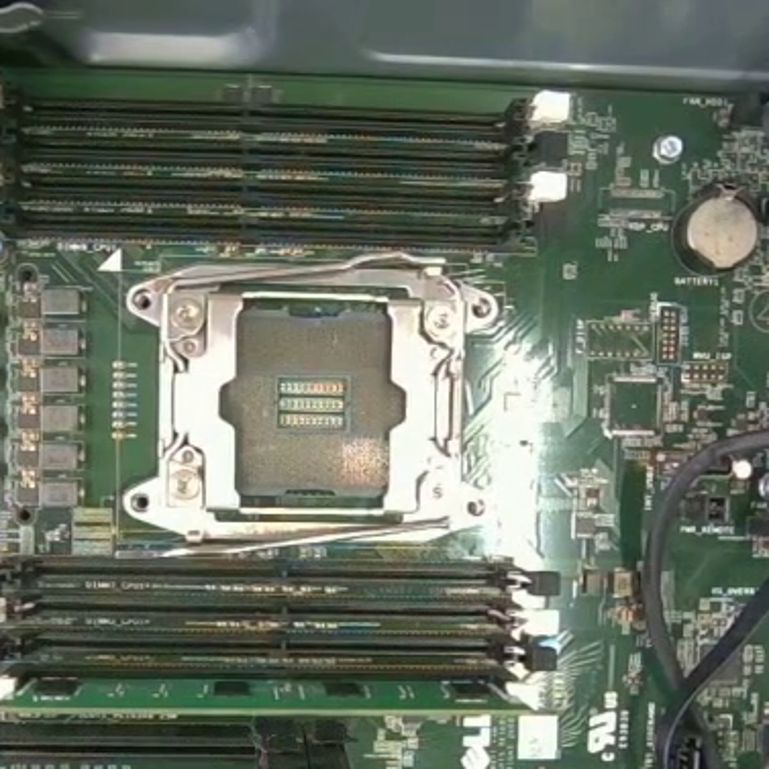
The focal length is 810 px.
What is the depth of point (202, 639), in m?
0.227
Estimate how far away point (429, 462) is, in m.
0.224
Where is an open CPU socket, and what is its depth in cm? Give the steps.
Pixel: (294, 398)
Endpoints: (159, 401), (461, 393)
Size in pixels = √((461 - 159)² + (401 - 393)²) = 302 px
Real size ≈ 8.4 cm
Distance from the camera = focal length × real size / size in pixels = 810 × 8.4 / 302 = 22.5 cm
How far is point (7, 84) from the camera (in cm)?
20.9
